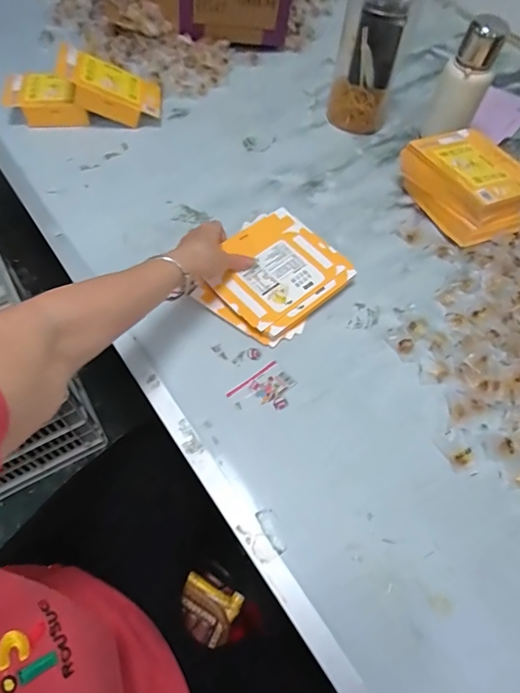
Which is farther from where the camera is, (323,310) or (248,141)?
(248,141)

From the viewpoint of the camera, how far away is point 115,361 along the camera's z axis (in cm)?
118.1

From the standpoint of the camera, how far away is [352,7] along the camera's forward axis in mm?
711

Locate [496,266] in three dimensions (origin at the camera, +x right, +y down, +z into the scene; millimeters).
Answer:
(349, -117, 641)

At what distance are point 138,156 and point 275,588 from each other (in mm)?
704

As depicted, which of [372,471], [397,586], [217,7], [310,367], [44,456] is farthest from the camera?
[44,456]

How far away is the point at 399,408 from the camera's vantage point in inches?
20.41

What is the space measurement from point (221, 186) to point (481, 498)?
59.2 centimetres

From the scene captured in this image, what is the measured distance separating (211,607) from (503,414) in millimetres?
440

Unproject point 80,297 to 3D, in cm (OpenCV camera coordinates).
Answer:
(-16.3, -4.4, 38.6)

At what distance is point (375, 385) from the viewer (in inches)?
21.14

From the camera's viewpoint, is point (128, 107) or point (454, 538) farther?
point (128, 107)

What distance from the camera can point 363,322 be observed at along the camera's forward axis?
58.8 centimetres

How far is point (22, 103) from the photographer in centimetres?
75.0

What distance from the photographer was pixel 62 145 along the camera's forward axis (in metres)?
0.743

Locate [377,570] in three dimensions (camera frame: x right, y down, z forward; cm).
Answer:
(12.0, 23.0, 42.2)

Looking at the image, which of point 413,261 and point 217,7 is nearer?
point 413,261

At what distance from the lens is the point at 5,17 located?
0.975m

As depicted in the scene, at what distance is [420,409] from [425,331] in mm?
117

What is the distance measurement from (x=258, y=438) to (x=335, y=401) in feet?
0.357

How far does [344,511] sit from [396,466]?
0.082m

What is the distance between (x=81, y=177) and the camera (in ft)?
2.328

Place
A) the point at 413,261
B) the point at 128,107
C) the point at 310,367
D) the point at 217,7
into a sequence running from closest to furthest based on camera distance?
1. the point at 310,367
2. the point at 413,261
3. the point at 128,107
4. the point at 217,7
